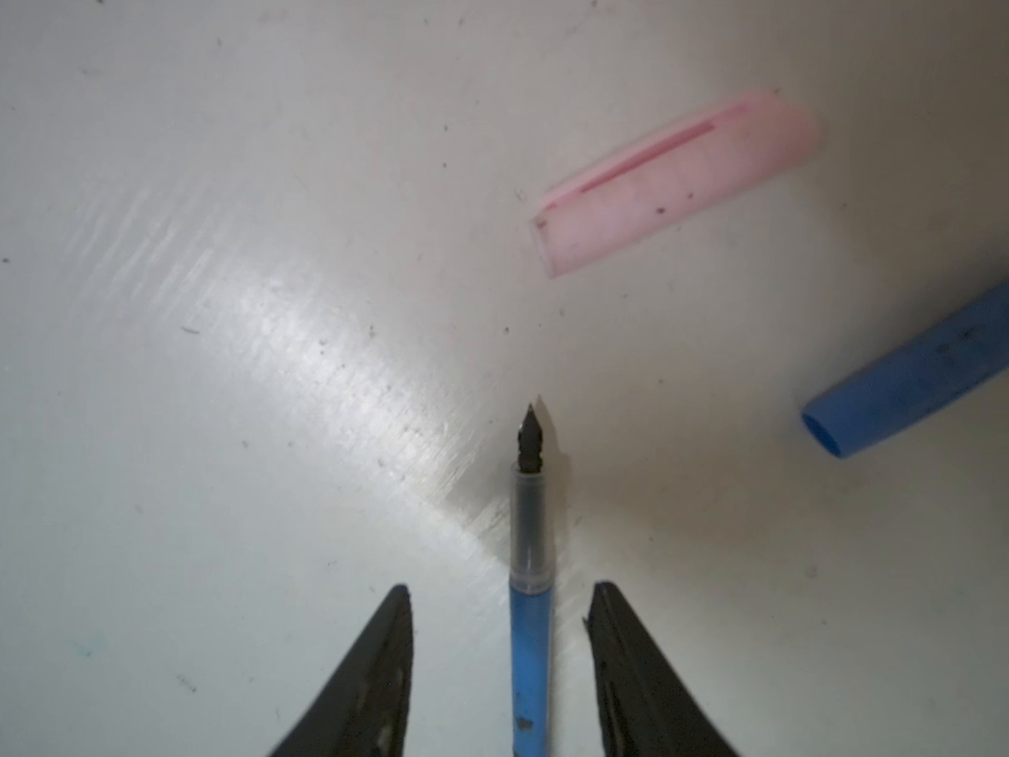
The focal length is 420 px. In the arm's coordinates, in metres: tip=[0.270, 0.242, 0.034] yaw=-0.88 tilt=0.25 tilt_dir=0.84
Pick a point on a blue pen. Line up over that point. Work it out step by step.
Blue pen: at (530, 642)
Spot straight below the gripper: (500, 538)
Offset right in the picture ≈ 0.009 m
Offset up in the picture ≈ -0.024 m
Picture right, in the arm's axes = (cos(yaw), sin(yaw)) = (cos(-0.88), sin(-0.88)) = (0.637, -0.771)
Picture up, in the arm's axes = (-sin(yaw), cos(yaw)) = (0.771, 0.637)
Move = offset right * picture right + offset up * picture up = 0.009 * (0.637, -0.771) + (-0.024) * (0.771, 0.637) = (-0.013, -0.022) m
New position = tip + move = (0.270, 0.242) + (-0.013, -0.022) = (0.257, 0.220) m
Length of the move = sqrt((-0.013)^2 + (-0.022)^2) = 0.026 m
Lined up before the move (within 0.02 m)? 0.026 >= 0.02, so no
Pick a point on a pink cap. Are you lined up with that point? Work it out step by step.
Pink cap: at (675, 180)
Spot straight below the gripper: (500, 538)
Offset right in the picture ≈ 0.036 m
Offset up in the picture ≈ 0.086 m
Picture right, in the arm's axes = (cos(yaw), sin(yaw)) = (cos(-0.88), sin(-0.88)) = (0.637, -0.771)
Picture up, in the arm's axes = (-sin(yaw), cos(yaw)) = (0.771, 0.637)
Move = offset right * picture right + offset up * picture up = 0.036 * (0.637, -0.771) + 0.086 * (0.771, 0.637) = (0.089, 0.027) m
New position = tip + move = (0.270, 0.242) + (0.089, 0.027) = (0.359, 0.269) m
Length of the move = sqrt(0.089^2 + 0.027^2) = 0.093 m
Lined up (within 0.02 m)? 0.093 >= 0.02, so no
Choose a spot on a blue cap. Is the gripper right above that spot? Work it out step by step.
Blue cap: at (949, 357)
Spot straight below the gripper: (500, 538)
Offset right in the picture ≈ 0.097 m
Offset up in the picture ≈ 0.052 m
Picture right, in the arm's axes = (cos(yaw), sin(yaw)) = (cos(-0.88), sin(-0.88)) = (0.637, -0.771)
Picture up, in the arm's axes = (-sin(yaw), cos(yaw)) = (0.771, 0.637)
Move = offset right * picture right + offset up * picture up = 0.097 * (0.637, -0.771) + 0.052 * (0.771, 0.637) = (0.102, -0.042) m
New position = tip + move = (0.270, 0.242) + (0.102, -0.042) = (0.372, 0.200) m
Length of the move = sqrt(0.102^2 + (-0.042)^2) = 0.110 m
Lined up (within 0.02 m)? 0.110 >= 0.02, so no
